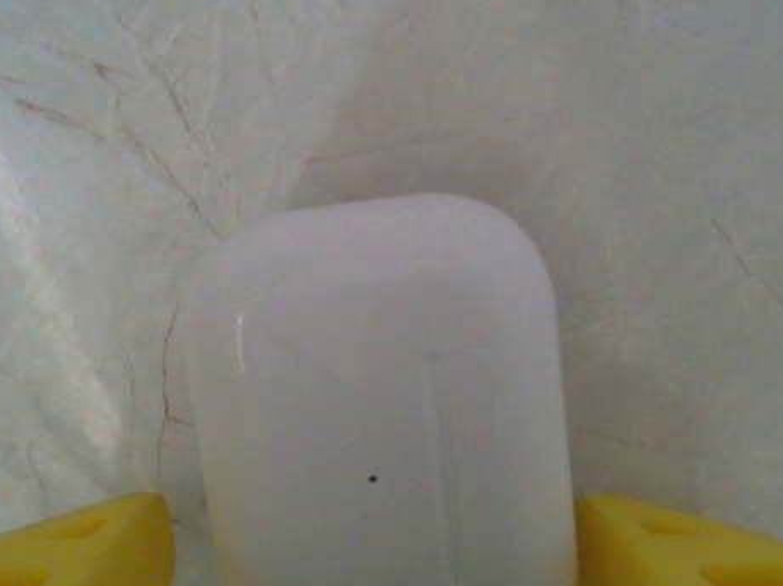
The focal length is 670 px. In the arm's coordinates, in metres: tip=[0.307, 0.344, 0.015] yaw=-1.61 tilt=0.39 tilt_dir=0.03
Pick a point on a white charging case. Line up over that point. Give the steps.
White charging case: pixel (373, 368)
Going straight down, the gripper lands at: (370, 528)
Gap right in the image ~ 0.001 m
Gap up in the image ~ 0.025 m
Image right, in the arm's axes = (cos(yaw), sin(yaw)) = (cos(-1.61), sin(-1.61)) = (-0.039, -0.999)
Image up, in the arm's axes = (-sin(yaw), cos(yaw)) = (0.999, -0.039)
Move = gap right * image right + gap up * image up = 0.001 * (-0.039, -0.999) + 0.025 * (0.999, -0.039) = (0.025, -0.002) m
New position = tip + move = (0.307, 0.344) + (0.025, -0.002) = (0.332, 0.342) m
Length of the move = sqrt(0.025**2 + (-0.002)**2) = 0.025 m
Lined up before moving (within 0.02 m)? 0.025 >= 0.02, so no
